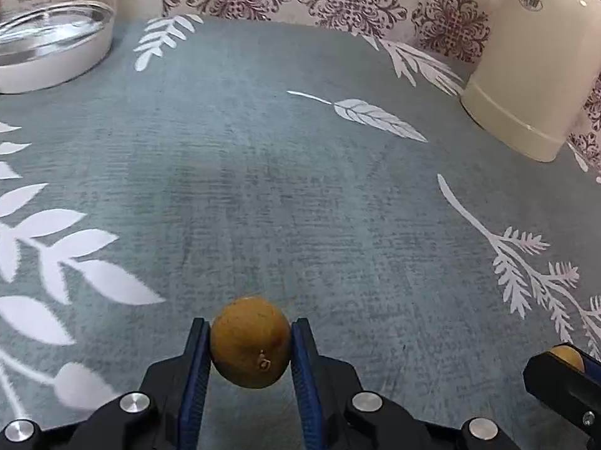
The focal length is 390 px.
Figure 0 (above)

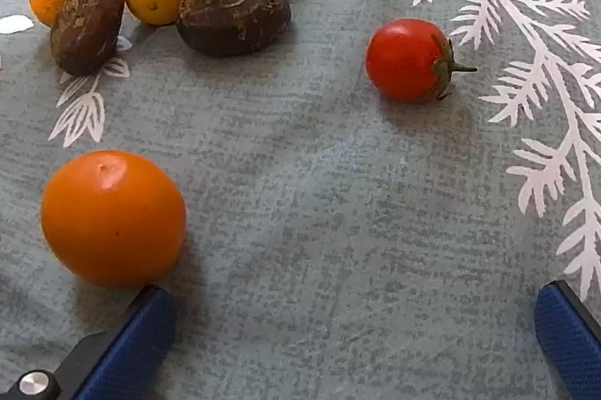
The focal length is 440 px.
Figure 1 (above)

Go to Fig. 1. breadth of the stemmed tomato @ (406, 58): 2.8 cm.
